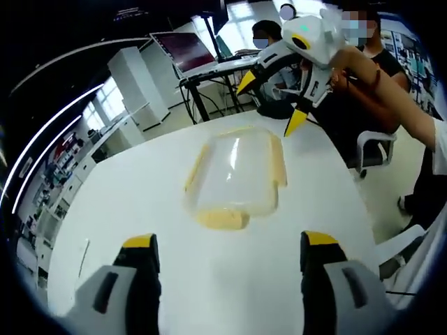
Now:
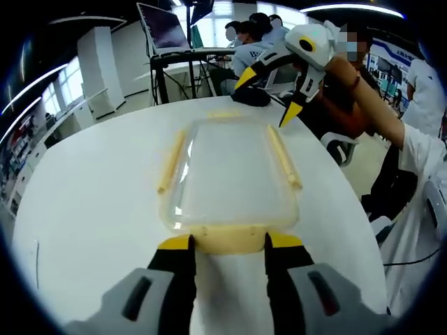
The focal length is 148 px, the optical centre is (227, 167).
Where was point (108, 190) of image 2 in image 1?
[153, 201]
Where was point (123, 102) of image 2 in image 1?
[167, 113]
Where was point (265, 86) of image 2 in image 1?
[300, 87]
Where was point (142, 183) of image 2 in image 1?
[178, 197]
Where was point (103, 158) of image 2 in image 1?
[149, 175]
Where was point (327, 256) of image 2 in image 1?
hidden
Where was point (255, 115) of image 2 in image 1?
[277, 129]
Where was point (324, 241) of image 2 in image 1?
hidden
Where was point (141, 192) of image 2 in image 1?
[177, 204]
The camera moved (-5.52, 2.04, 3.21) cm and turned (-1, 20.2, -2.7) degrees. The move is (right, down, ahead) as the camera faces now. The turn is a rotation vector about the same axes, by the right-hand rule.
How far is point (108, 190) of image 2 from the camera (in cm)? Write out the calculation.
Same point in image 1: (153, 201)
Lens distortion: too large to triangulate
Estimated depth ≈ 15.7 cm
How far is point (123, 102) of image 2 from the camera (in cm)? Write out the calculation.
Same point in image 1: (167, 113)
Lens distortion: too large to triangulate
Estimated depth ≈ 295.6 cm
